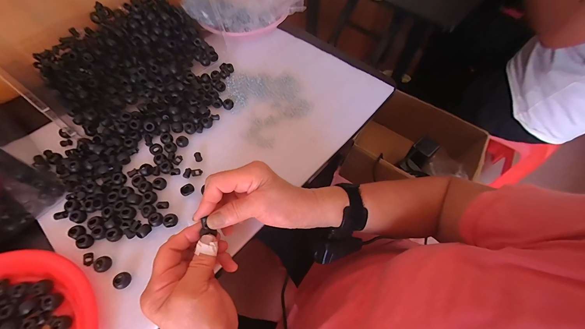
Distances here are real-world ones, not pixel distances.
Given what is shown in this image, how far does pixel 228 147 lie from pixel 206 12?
272 mm

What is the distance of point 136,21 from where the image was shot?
0.442 metres

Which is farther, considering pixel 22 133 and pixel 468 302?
pixel 22 133

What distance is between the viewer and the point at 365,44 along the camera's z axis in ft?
2.696

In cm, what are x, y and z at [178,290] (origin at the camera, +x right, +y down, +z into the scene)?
(-10.2, 11.4, 22.4)

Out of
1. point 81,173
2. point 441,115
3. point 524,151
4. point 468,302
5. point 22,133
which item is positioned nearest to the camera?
point 468,302

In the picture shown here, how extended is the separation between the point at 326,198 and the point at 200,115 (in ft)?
0.807

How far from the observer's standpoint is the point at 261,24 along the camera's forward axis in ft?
1.617

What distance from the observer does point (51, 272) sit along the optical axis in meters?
0.291

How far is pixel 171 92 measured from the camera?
40.7cm

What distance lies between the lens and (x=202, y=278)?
9.34 inches

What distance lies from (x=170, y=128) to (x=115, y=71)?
160mm

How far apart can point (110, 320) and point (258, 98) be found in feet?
1.159

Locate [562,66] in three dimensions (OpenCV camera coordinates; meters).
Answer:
(0.619, -0.226, 0.571)

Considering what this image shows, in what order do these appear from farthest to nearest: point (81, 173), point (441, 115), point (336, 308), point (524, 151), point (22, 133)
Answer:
point (524, 151) → point (441, 115) → point (22, 133) → point (81, 173) → point (336, 308)

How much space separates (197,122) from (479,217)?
389mm

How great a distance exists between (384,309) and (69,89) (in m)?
0.540

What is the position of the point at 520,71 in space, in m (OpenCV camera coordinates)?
(0.504, -0.204, 0.548)

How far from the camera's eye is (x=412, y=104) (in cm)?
65.6

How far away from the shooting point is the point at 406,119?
70.3 cm

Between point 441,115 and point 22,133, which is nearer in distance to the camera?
point 22,133

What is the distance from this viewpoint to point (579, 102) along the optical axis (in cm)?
55.7

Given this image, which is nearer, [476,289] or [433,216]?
[476,289]
